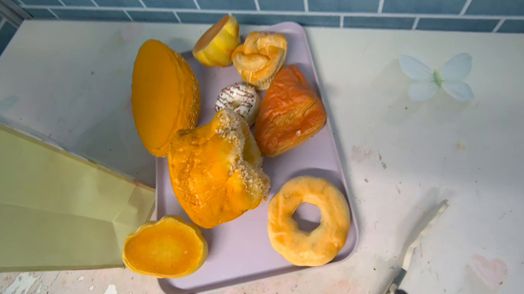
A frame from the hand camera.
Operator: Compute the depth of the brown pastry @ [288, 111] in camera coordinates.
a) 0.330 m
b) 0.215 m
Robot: a
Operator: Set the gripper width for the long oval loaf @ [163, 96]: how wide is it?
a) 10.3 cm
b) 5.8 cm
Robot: a
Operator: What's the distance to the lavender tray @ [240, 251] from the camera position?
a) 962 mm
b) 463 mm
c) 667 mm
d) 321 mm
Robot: d
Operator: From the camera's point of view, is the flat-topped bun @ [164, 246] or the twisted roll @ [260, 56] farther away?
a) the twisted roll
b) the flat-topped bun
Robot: a
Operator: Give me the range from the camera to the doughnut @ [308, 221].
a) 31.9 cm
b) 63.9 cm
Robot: a
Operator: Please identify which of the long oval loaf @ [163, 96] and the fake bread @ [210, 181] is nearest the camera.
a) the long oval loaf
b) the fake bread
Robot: b
